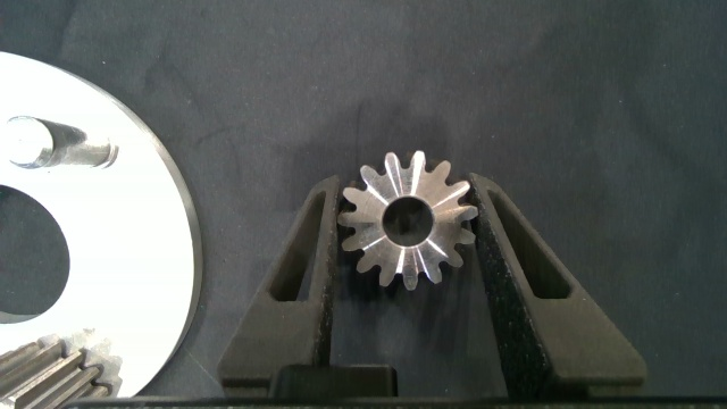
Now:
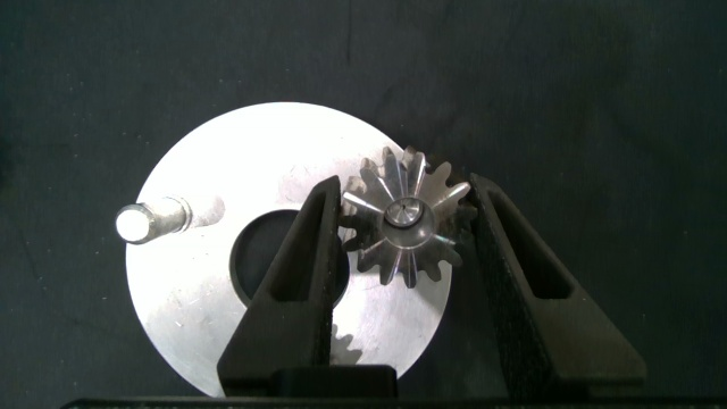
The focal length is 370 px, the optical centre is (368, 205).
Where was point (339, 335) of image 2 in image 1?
[85, 324]
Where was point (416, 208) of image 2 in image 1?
moved
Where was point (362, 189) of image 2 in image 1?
moved
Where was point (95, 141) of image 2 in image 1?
out of view
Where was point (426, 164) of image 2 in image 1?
on the gripper
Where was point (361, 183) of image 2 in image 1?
moved
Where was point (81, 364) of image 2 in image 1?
out of view
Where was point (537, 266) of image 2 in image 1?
on the gripper
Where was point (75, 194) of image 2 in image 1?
out of view
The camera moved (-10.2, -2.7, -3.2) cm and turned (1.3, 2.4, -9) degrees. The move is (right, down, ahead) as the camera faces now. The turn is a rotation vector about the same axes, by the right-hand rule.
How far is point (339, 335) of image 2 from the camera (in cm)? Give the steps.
Match in image 1: (85, 324)
Lens distortion: small
With the camera's turn undone = (85, 324) rotated by (-1.3, -2.4, 9) degrees = (41, 289)
Shift in x = 41 − 339 = -298 px
Pixels from centre = 41 − 368 = -327 px
Depth = (focal length × move right − pixels from centre × move ahead) / shift = (370 × (-10.2) − (-327) × (-3.2)) / (-298) = (-3774 − 1046.4) / (-298) = -4820.4 / (-298) = 16.2 cm
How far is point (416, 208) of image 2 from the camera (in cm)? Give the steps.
Match in image 1: it moved, so can't triangulate
Depth by eye ≈ 10.8 cm
